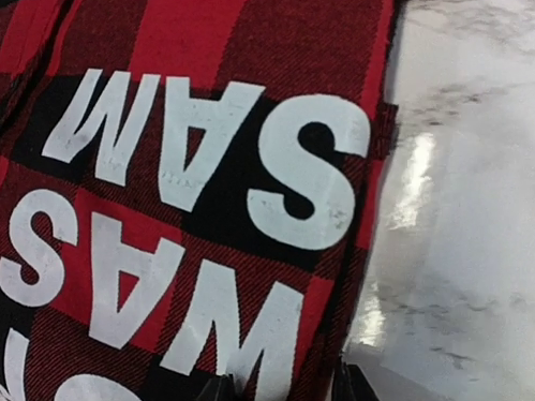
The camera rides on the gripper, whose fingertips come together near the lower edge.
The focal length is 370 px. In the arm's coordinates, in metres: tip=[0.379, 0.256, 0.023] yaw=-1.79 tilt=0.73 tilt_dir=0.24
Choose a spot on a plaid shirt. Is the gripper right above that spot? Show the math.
Plaid shirt: at (165, 121)
Going straight down, the gripper lands at: (274, 391)
Offset right in the picture ≈ -0.030 m
Offset up in the picture ≈ 0.078 m
Picture right, in the arm's axes = (cos(yaw), sin(yaw)) = (cos(-1.79), sin(-1.79)) = (-0.217, -0.976)
Picture up, in the arm's axes = (-sin(yaw), cos(yaw)) = (0.976, -0.217)
Move = offset right · picture right + offset up · picture up = -0.030 · (-0.217, -0.976) + 0.078 · (0.976, -0.217) = (0.083, 0.012) m
Goal = tip + move = (0.379, 0.256) + (0.083, 0.012) = (0.462, 0.268) m
Length of the move = √(0.083² + 0.012²) = 0.084 m
Lined up (within 0.02 m)? 0.084 ≥ 0.02, so no
